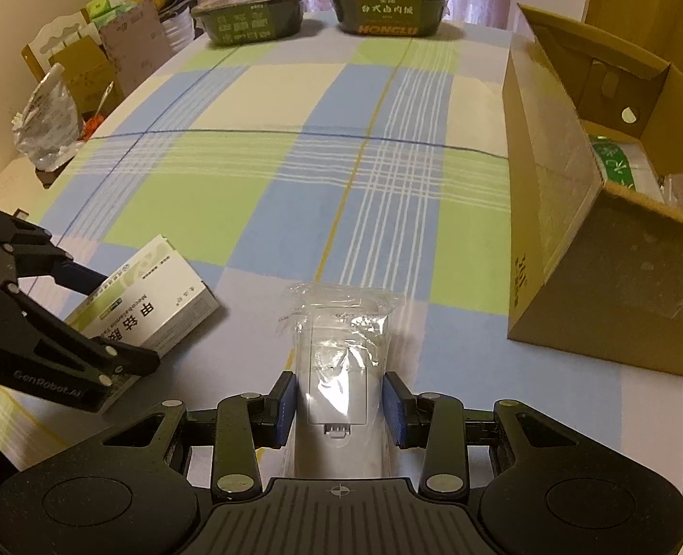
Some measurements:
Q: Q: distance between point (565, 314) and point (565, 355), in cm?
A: 4.9
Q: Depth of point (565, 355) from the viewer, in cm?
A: 19.9
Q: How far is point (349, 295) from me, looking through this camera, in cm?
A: 15.2
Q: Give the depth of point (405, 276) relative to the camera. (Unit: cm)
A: 24.2
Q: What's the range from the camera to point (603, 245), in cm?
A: 12.2
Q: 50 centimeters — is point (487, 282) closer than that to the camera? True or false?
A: True.
